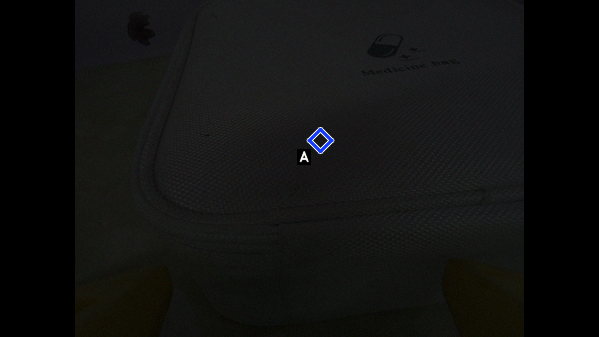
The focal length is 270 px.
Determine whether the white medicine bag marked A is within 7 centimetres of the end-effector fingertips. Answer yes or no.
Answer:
yes
